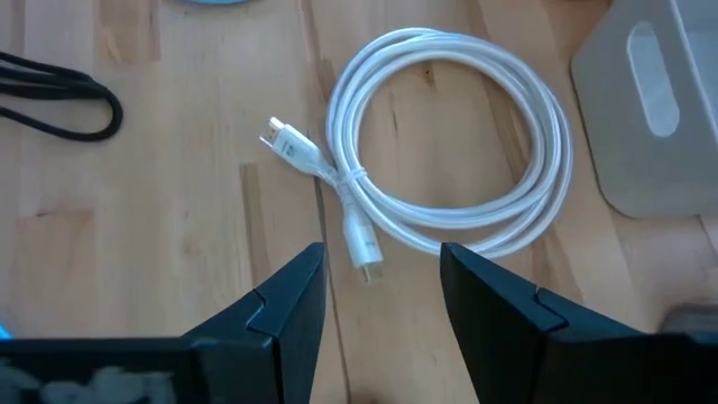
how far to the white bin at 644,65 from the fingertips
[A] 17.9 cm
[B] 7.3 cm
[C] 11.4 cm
A
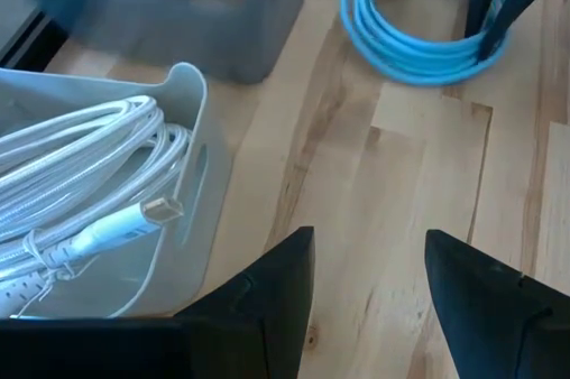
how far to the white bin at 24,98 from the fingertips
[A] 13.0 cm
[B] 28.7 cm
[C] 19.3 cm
B
